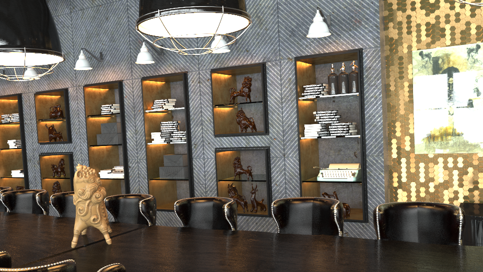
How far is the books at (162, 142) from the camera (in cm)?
640.2
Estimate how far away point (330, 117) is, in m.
5.22
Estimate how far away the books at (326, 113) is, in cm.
524.2
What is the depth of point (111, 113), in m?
6.87
